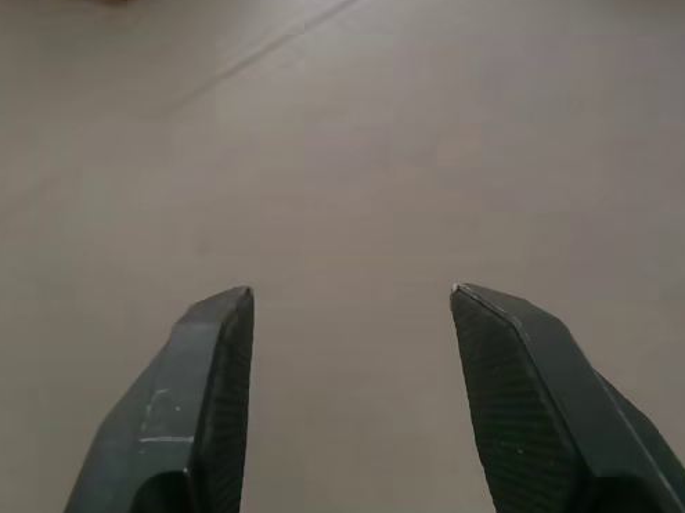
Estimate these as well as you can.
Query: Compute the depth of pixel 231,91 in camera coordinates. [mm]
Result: Approx. 259 millimetres.
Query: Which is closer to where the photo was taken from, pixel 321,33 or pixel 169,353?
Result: Pixel 169,353.
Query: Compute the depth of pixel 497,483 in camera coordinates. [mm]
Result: Approx. 78 millimetres.
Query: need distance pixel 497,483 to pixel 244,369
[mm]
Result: Approx. 40 millimetres.
